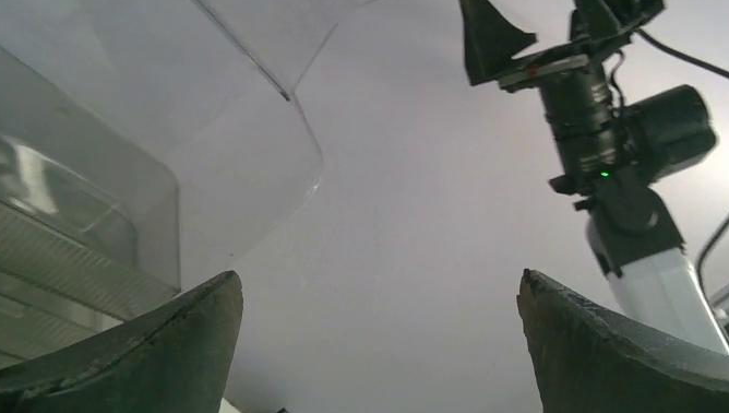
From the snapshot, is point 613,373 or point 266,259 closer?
point 613,373

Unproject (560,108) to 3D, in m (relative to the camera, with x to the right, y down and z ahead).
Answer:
(0.167, -0.083, 0.394)

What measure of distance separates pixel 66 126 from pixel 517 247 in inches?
21.70

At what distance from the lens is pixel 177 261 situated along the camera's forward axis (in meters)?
0.455

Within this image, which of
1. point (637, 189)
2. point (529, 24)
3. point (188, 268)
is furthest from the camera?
point (529, 24)

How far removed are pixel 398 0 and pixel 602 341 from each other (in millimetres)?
537

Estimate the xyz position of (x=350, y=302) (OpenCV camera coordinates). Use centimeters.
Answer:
(-1.9, 13.4, 65.5)

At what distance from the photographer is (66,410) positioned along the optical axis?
6.8 cm

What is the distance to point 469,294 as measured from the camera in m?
0.664

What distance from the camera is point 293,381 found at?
68.3 cm

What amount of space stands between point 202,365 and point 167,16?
424 mm

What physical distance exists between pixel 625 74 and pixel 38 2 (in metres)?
0.645

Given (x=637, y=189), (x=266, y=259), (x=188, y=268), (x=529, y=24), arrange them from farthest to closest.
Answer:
1. (x=266, y=259)
2. (x=529, y=24)
3. (x=188, y=268)
4. (x=637, y=189)

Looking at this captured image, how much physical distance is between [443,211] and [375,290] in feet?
0.474

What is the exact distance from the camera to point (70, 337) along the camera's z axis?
378 millimetres

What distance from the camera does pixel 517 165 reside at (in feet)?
2.020

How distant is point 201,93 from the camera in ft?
1.608

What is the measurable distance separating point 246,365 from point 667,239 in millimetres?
552

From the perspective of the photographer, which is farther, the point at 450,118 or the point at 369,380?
the point at 369,380

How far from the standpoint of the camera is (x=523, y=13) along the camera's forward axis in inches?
22.33

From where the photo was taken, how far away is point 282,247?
2.052 ft

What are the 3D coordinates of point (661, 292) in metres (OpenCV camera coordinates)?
(0.235, 0.068, 0.355)

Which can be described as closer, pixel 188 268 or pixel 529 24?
pixel 188 268
